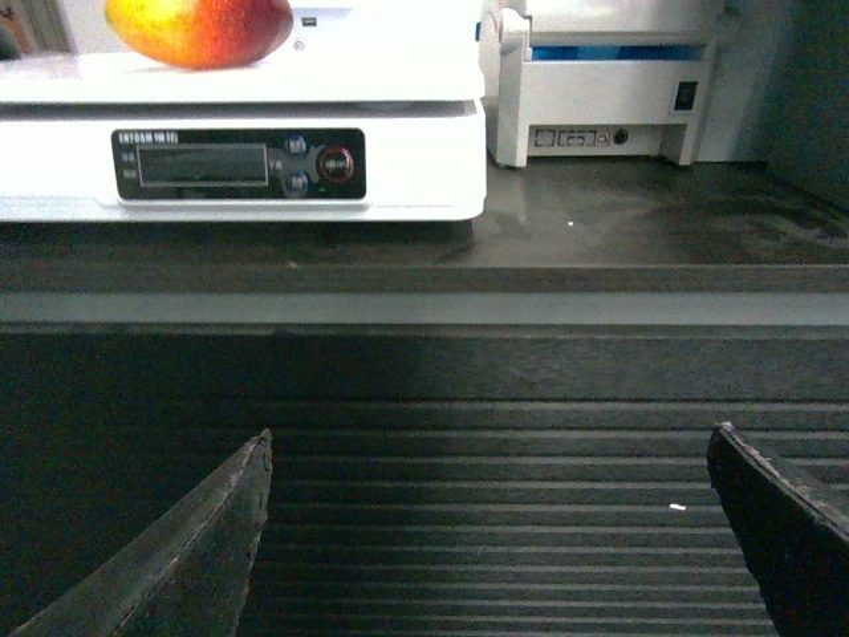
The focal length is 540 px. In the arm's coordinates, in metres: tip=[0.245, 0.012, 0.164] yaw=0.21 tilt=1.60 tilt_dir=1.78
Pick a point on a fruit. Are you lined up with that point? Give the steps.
Fruit: pixel (193, 33)
Spot straight below the gripper: (472, 616)
Offset right in the image ~ -0.151 m
Offset up in the image ~ 0.268 m
Image right, in the arm's axes = (cos(yaw), sin(yaw)) = (cos(0.21), sin(0.21)) = (0.978, 0.208)
Image up, in the arm's axes = (-sin(yaw), cos(yaw)) = (-0.208, 0.978)
Move = offset right * image right + offset up * image up = -0.151 * (0.978, 0.208) + 0.268 * (-0.208, 0.978) = (-0.203, 0.231) m
New position = tip + move = (0.245, 0.012) + (-0.203, 0.231) = (0.042, 0.243) m
Distance to move = sqrt((-0.203)**2 + 0.231**2) = 0.308 m
Lined up (within 0.02 m)? 0.308 >= 0.02, so no
